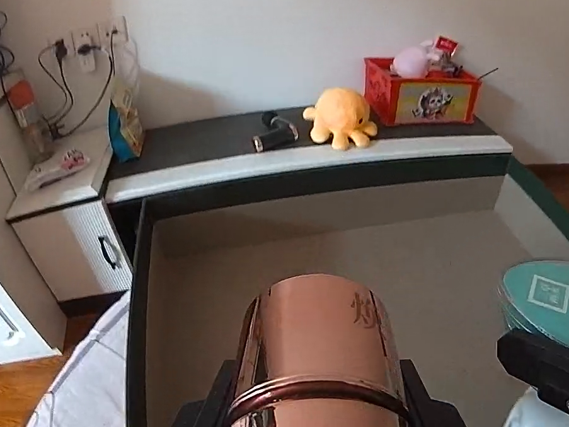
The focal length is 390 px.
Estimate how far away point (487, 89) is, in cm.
130.4
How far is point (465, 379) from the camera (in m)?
0.202
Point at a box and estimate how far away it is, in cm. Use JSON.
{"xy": [436, 98], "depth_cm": 106.2}
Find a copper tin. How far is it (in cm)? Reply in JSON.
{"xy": [317, 414], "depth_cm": 7.4}
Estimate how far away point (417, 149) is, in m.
1.008
